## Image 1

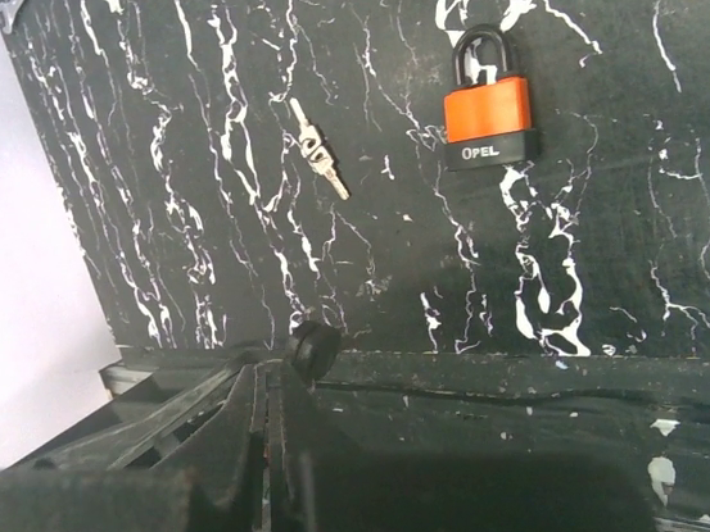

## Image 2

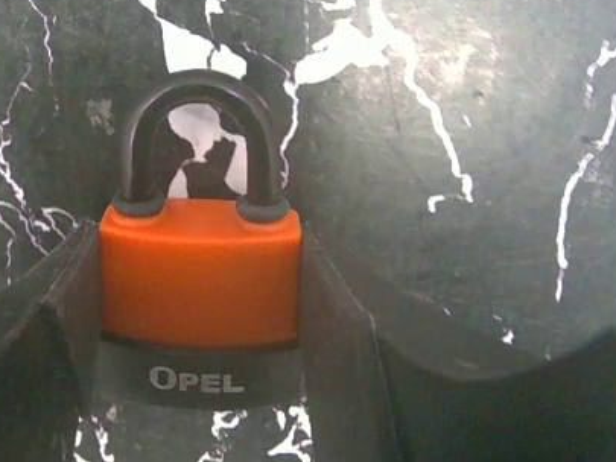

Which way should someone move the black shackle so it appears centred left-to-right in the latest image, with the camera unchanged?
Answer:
Right
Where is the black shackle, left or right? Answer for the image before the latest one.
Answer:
Right
